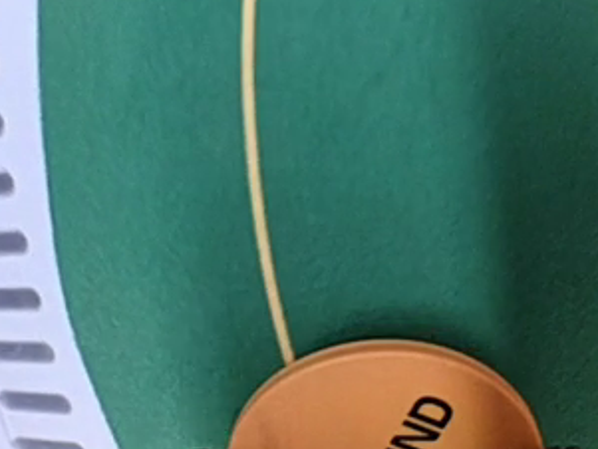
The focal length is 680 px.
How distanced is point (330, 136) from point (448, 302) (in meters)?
0.031

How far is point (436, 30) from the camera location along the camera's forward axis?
9.3 cm

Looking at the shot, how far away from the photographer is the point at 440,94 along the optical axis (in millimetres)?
95

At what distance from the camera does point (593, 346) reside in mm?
101

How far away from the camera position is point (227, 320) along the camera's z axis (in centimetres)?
10.9

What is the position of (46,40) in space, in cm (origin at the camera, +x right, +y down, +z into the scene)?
(-4.2, -2.9, 10.3)

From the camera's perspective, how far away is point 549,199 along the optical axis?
0.096 metres

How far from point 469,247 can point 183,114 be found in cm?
4.8

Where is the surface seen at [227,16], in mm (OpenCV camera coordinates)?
(-11, -31, 97)

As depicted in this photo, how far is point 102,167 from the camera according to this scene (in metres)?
0.106

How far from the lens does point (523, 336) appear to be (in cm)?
10.2

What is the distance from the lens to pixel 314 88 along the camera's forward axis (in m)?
0.098

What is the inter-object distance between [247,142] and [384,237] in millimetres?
25

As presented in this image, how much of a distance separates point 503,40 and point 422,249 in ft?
0.110

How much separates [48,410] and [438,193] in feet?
0.285

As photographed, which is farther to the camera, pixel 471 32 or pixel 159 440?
pixel 159 440

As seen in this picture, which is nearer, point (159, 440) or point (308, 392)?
point (308, 392)

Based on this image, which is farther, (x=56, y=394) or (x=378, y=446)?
(x=56, y=394)

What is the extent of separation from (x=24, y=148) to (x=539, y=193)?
0.087 metres

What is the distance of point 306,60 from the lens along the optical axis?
9.7 cm

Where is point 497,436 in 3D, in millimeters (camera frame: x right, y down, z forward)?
(27, 31, 90)
